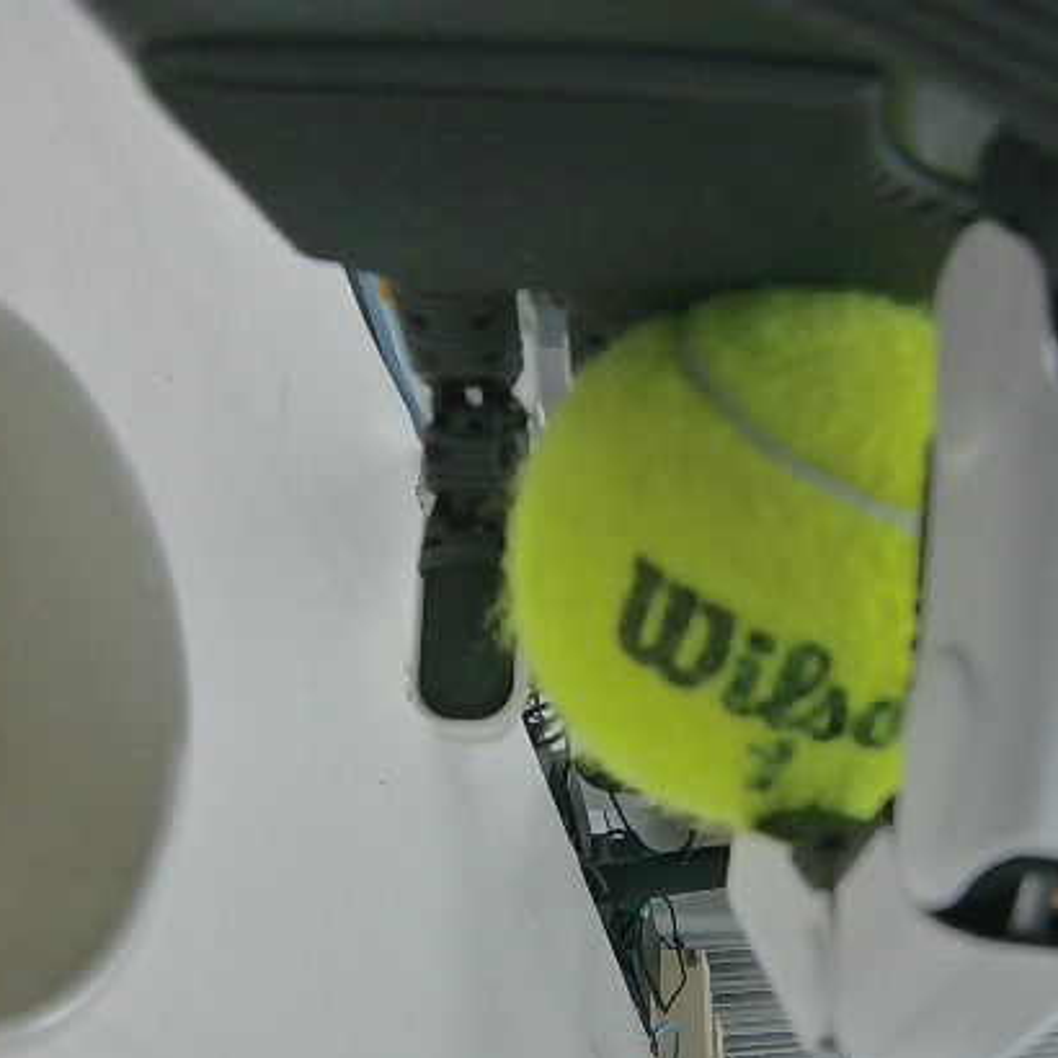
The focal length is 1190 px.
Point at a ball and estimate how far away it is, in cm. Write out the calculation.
Position in the image: (731, 556)
Edge pixels: (694, 822), (733, 295)
Apparent size = √((733 - 694)² + (822 - 295)²) = 528 px
Real size ≈ 4.9 cm
Distance from the camera = focal length × real size / apparent size = 1190 × 4.9 / 528 = 11.0 cm
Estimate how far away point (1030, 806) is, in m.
0.073
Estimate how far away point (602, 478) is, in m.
0.108
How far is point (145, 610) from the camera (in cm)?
19.0
